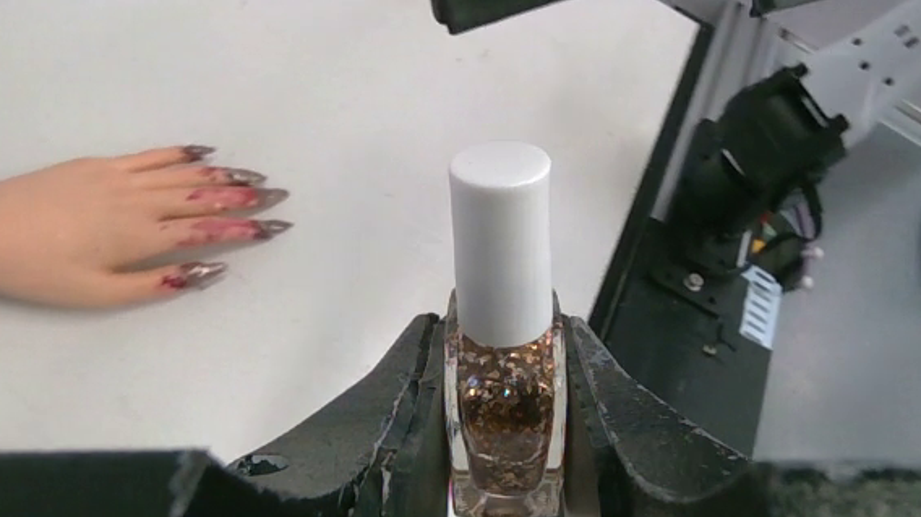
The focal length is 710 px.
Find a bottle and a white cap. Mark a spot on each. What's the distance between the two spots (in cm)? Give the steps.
Bottle: pixel (505, 328), depth ≈ 11.4 cm
White cap: pixel (500, 170), depth ≈ 10.4 cm
Difference in the image plane ≈ 2.4 cm
Depth difference = 11.4 − 10.4 = 1.0 cm
Total distance = √(difference in the image plane² + depth difference²) = √(2.4² + 1.0²) = 2.6 cm
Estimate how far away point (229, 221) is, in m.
0.433
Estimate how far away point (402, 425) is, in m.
0.090
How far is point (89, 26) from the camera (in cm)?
49.1
